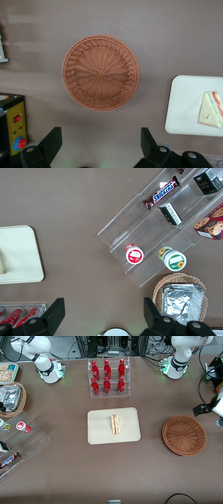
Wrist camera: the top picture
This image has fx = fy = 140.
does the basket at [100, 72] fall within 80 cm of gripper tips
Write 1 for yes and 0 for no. 1
